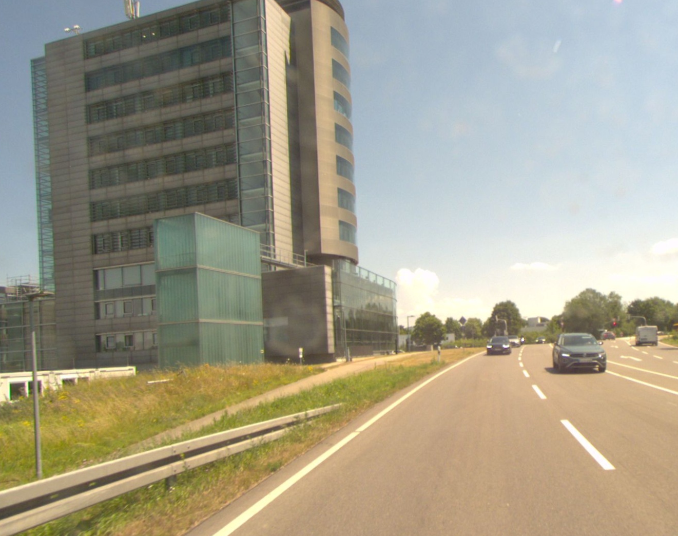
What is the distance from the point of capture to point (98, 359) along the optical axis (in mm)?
58024

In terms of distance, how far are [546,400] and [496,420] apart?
9.87 feet

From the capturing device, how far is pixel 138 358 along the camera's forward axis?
55.2 metres

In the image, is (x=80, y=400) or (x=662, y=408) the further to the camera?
(x=80, y=400)

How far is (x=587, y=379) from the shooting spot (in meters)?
14.8

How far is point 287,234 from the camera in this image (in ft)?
167

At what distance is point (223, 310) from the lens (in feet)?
112

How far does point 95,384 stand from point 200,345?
577 centimetres

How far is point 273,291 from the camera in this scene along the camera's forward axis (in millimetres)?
46484

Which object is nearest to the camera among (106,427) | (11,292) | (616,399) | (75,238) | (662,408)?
(662,408)

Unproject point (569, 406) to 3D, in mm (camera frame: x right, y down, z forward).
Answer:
(5227, 3098, 9437)

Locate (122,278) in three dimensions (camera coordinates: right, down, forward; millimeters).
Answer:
(-21195, 1699, 57836)

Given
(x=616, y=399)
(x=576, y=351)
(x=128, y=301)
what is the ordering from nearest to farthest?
1. (x=616, y=399)
2. (x=576, y=351)
3. (x=128, y=301)

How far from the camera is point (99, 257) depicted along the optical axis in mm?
59502

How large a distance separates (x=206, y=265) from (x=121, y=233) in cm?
2938

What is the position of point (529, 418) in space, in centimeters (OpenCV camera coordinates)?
(374, 294, 838)

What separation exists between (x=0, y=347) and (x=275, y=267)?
121ft

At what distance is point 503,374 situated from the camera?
18603mm

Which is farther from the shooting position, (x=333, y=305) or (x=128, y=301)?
(x=128, y=301)

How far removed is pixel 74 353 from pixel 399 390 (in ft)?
179

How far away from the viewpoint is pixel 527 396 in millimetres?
11449

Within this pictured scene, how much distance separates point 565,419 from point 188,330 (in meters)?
28.2
